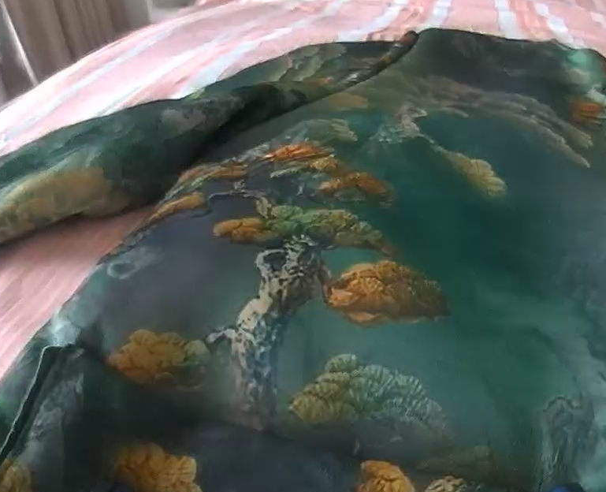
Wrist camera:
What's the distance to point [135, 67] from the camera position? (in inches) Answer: 21.0 in
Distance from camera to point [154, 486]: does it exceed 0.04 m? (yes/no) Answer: Yes
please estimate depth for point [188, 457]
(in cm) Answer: 9.4 cm
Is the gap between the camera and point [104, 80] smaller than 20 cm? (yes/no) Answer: No
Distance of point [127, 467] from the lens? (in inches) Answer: 3.7 in
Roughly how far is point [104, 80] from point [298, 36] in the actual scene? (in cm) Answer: 23.2 cm
